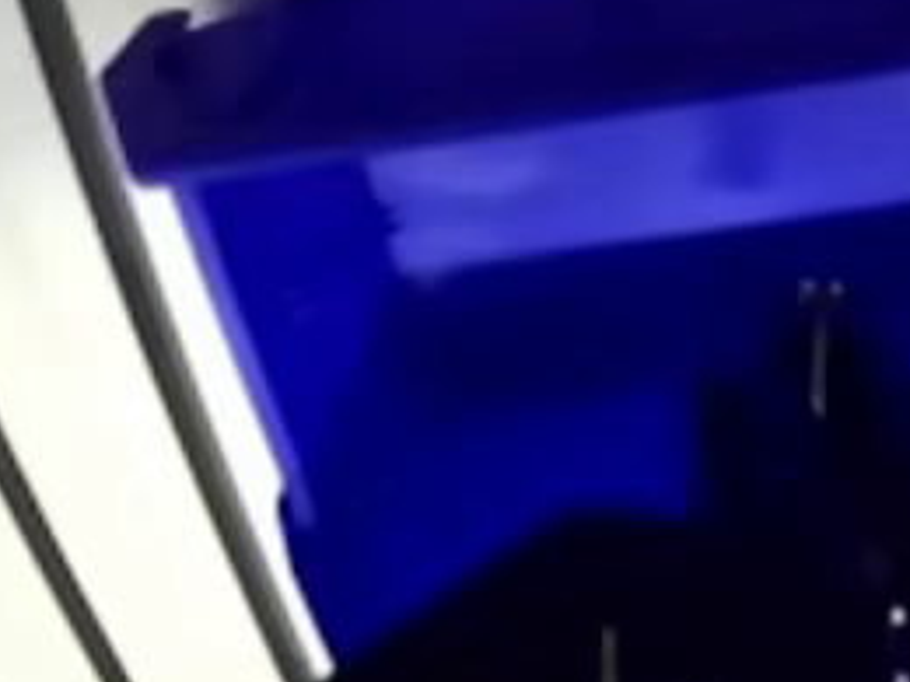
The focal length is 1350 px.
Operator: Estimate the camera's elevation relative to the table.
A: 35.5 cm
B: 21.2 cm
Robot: B
